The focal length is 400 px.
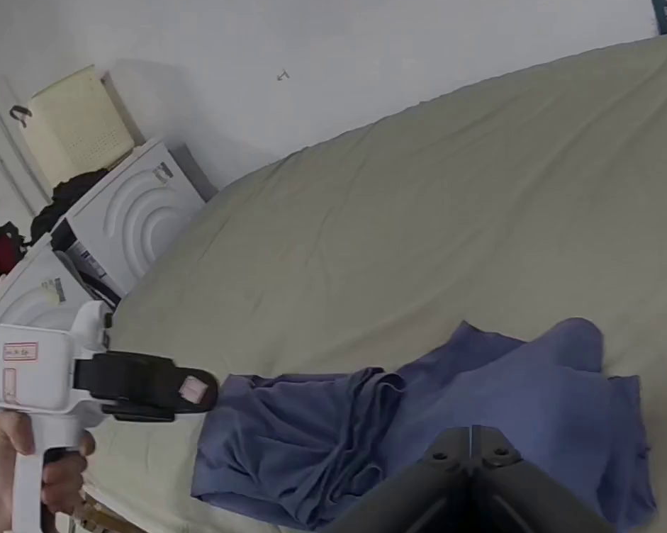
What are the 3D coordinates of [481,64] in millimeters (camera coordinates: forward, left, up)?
(1070, -414, 625)

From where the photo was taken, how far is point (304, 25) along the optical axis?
121.0 centimetres

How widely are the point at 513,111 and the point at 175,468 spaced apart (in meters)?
0.839

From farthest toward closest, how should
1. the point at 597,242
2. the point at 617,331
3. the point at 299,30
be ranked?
1. the point at 299,30
2. the point at 597,242
3. the point at 617,331

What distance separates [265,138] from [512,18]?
100.9 cm

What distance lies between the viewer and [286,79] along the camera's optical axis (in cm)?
136.7

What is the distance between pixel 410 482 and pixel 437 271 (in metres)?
0.393

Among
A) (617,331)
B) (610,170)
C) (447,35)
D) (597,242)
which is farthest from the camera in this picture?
(447,35)

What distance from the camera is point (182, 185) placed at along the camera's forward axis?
5.466 feet

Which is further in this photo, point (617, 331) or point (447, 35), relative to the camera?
point (447, 35)

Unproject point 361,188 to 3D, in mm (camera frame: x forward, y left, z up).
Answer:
(781, -52, 150)

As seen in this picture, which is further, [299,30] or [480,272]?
[299,30]

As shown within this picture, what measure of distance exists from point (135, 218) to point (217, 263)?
74.0cm

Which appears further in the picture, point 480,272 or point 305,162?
point 305,162

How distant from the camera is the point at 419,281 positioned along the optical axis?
0.461m

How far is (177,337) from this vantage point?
75.3cm

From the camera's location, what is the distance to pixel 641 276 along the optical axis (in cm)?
28.0

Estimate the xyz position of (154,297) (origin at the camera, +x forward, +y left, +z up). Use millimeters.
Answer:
(1041, 485, -79)

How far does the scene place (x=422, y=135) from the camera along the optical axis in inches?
33.72

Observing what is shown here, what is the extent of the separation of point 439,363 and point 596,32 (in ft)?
3.679

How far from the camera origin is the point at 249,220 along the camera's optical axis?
1.047 m

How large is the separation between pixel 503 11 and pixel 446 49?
0.212 m

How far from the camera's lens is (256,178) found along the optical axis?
56.27 inches
